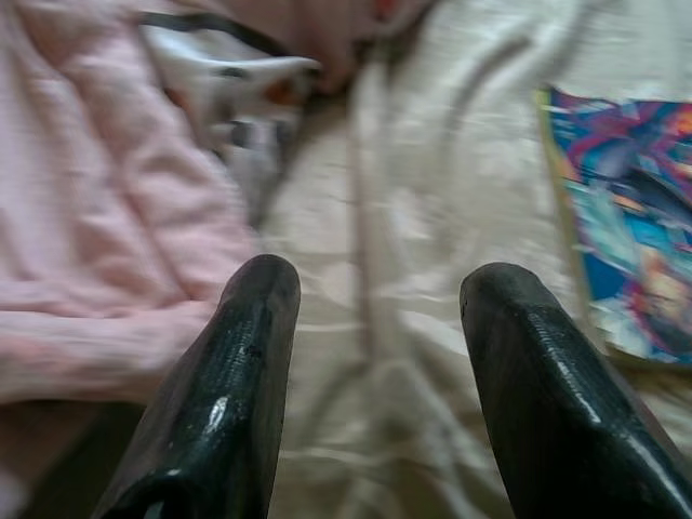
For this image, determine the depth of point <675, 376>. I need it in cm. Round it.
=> Depth: 25 centimeters.
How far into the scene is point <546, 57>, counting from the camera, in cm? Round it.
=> Depth: 37 centimeters.
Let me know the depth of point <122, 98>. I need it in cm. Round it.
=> I'd estimate 23 centimeters.
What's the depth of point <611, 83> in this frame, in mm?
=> It's roughly 364 millimeters from the lens.
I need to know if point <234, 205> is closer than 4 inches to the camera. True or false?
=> false
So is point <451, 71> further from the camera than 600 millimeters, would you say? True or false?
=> false
